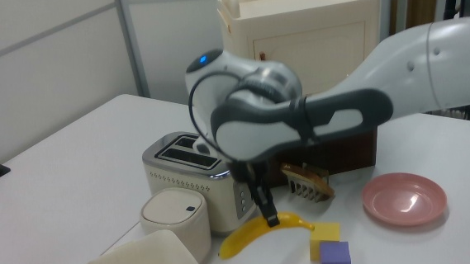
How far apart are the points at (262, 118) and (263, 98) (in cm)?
4.8
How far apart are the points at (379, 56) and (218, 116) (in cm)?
23.1
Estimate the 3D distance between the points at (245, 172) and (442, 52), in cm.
39.8
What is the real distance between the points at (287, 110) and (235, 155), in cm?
10.6
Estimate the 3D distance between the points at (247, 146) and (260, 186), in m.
0.209
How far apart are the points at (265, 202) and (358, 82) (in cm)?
32.6
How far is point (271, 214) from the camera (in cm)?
92.0
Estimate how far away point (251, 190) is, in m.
0.914
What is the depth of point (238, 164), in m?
0.868
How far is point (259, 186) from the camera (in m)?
0.890
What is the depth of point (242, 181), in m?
0.885
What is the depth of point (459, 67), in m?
0.587
